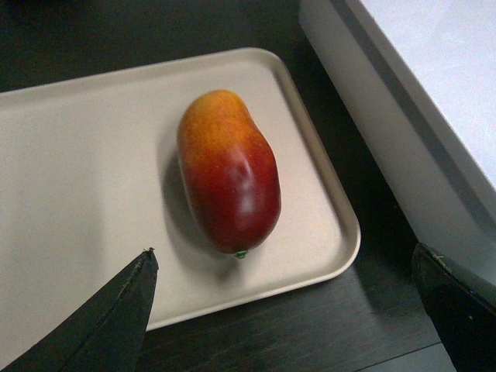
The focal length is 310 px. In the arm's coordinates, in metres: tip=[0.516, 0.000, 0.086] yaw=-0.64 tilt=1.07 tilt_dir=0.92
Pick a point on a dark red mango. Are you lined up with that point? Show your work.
Dark red mango: pixel (230, 175)
Where the gripper would land if lowered vertically: (272, 318)
Gap right in the picture ≈ -0.022 m
Gap up in the picture ≈ 0.068 m
Picture right, in the arm's axes = (cos(yaw), sin(yaw)) = (cos(-0.64), sin(-0.64)) = (0.802, -0.597)
Picture up, in the arm's axes = (-sin(yaw), cos(yaw)) = (0.597, 0.802)
Move = gap right * picture right + gap up * picture up = -0.022 * (0.802, -0.597) + 0.068 * (0.597, 0.802) = (0.023, 0.068) m
Target = tip + move = (0.516, 0.000) + (0.023, 0.068) = (0.539, 0.068) m
Length of the move = sqrt(0.023^2 + 0.068^2) = 0.072 m
Lined up (within 0.02 m)? 0.072 >= 0.02, so no
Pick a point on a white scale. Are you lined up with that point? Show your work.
White scale: pixel (435, 100)
Where the gripper would land if lowered vertically: (272, 318)
Gap right in the picture ≈ 0.086 m
Gap up in the picture ≈ 0.089 m
Picture right, in the arm's axes = (cos(yaw), sin(yaw)) = (cos(-0.64), sin(-0.64)) = (0.802, -0.597)
Picture up, in the arm's axes = (-sin(yaw), cos(yaw)) = (0.597, 0.802)
Move = gap right * picture right + gap up * picture up = 0.086 * (0.802, -0.597) + 0.089 * (0.597, 0.802) = (0.122, 0.020) m
Target = tip + move = (0.516, 0.000) + (0.122, 0.020) = (0.638, 0.020) m
Length of the move = sqrt(0.122^2 + 0.020^2) = 0.124 m
Lined up (within 0.02 m)? 0.124 >= 0.02, so no
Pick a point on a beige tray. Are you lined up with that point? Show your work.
Beige tray: pixel (77, 178)
Where the gripper would land if lowered vertically: (272, 318)
Gap right in the picture ≈ -0.144 m
Gap up in the picture ≈ 0.103 m
Picture right, in the arm's axes = (cos(yaw), sin(yaw)) = (cos(-0.64), sin(-0.64)) = (0.802, -0.597)
Picture up, in the arm's axes = (-sin(yaw), cos(yaw)) = (0.597, 0.802)
Move = gap right * picture right + gap up * picture up = -0.144 * (0.802, -0.597) + 0.103 * (0.597, 0.802) = (-0.054, 0.169) m
Target = tip + move = (0.516, 0.000) + (-0.054, 0.169) = (0.462, 0.169) m
Length of the move = sqrt((-0.054)^2 + 0.169^2) = 0.177 m
Lined up (within 0.02 m)? 0.177 >= 0.02, so no
